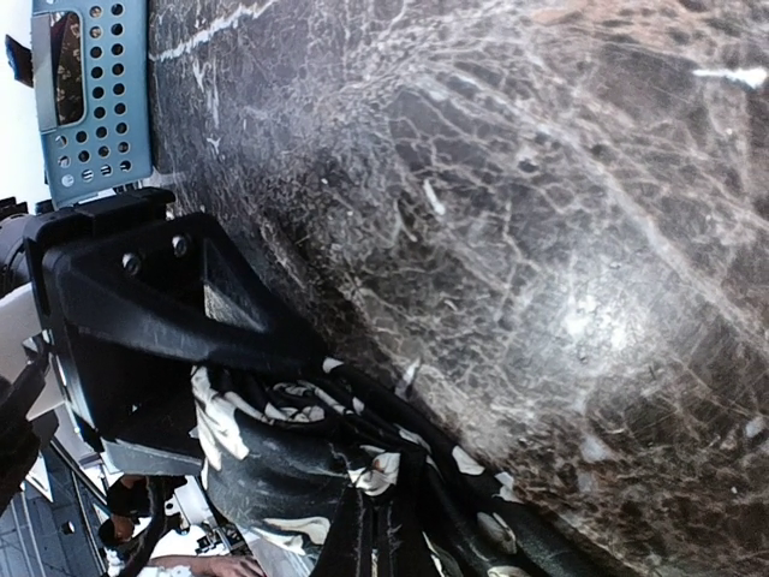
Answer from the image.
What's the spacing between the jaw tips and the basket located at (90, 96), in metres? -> 0.298
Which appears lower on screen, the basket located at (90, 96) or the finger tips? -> the finger tips
